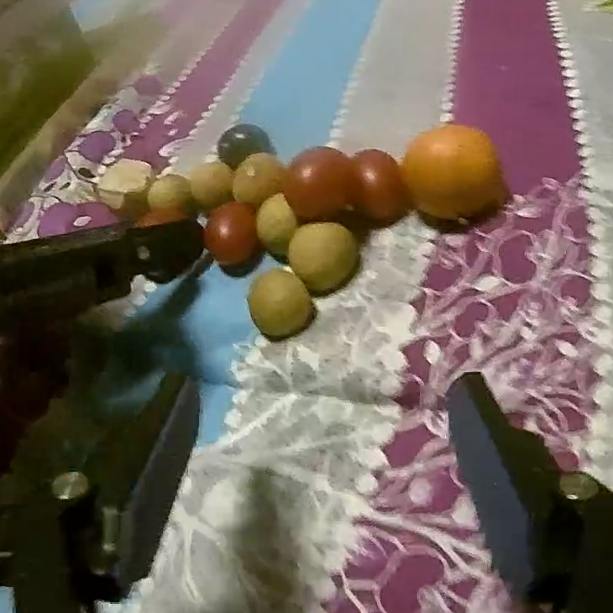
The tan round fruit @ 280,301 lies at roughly 184 mm from the camera.
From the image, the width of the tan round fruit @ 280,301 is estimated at 22 mm.
